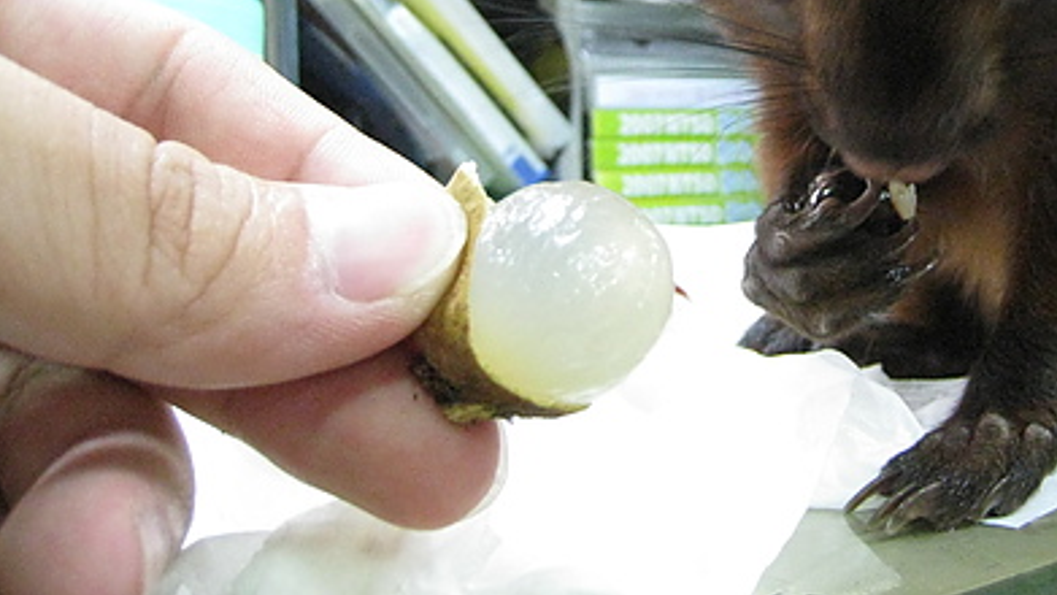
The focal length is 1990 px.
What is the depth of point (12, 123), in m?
0.166
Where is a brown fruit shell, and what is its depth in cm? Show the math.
Pixel: (452, 334)
Edges: (455, 171), (474, 420)
Span in pixels = sqrt((474 - 455)**2 + (420 - 171)**2) = 250 px
Physical span ~ 2.3 cm
Distance = focal length * physical span / span in pixels = 1990 * 2.3 / 250 = 18.3 cm
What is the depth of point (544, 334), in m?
0.178
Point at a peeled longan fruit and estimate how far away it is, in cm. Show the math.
Pixel: (544, 301)
Edges: (439, 404), (639, 212)
Span in pixels = sqrt((639 - 439)**2 + (404 - 212)**2) = 277 px
Physical span ~ 2.5 cm
Distance = focal length * physical span / span in pixels = 1990 * 2.5 / 277 = 18.0 cm
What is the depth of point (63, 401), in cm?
18.2
